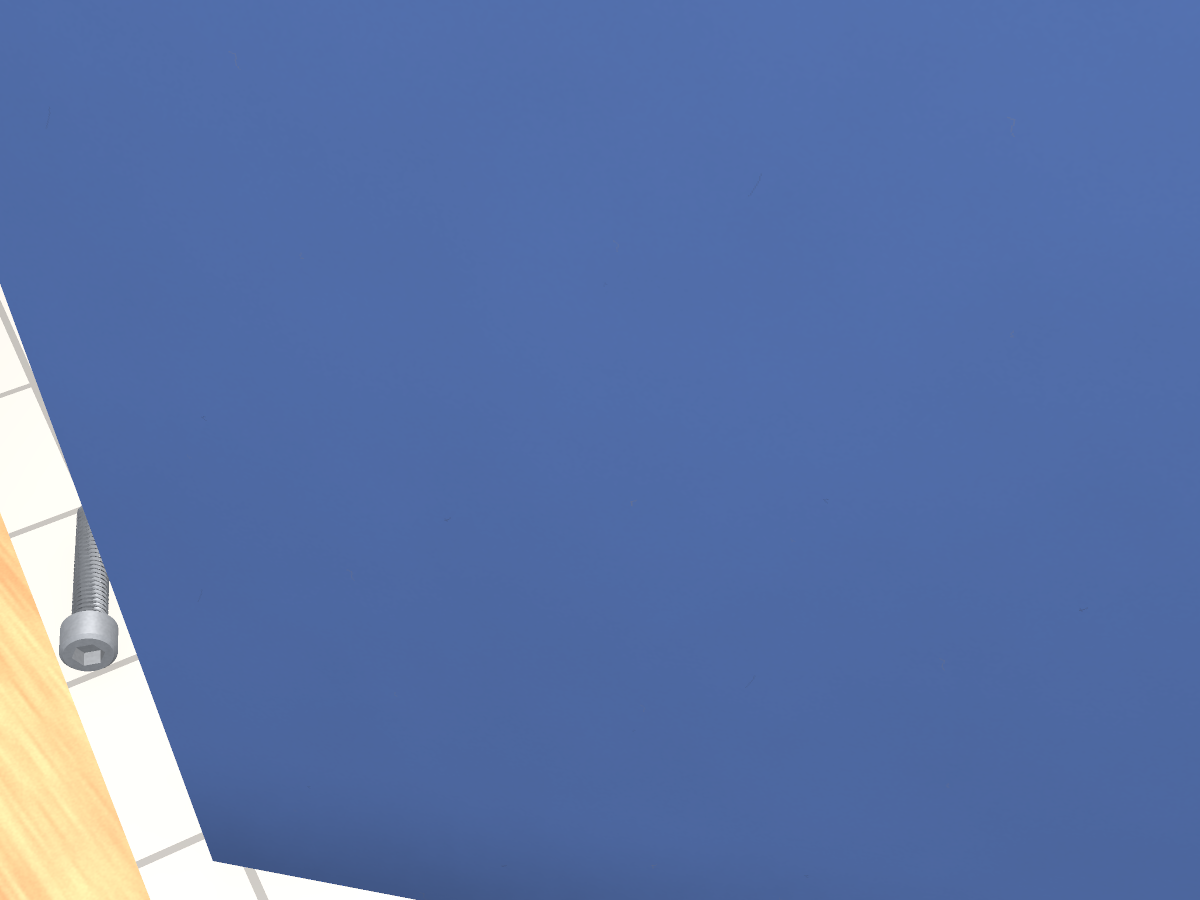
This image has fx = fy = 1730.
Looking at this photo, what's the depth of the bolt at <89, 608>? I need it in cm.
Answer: 38.2 cm.
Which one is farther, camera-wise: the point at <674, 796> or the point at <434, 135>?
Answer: The point at <674, 796>.
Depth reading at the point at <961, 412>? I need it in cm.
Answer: 21.8 cm.
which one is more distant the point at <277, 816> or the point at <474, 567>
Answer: The point at <277, 816>.
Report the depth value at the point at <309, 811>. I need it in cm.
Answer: 32.2 cm.
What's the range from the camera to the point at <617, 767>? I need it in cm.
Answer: 28.8 cm.
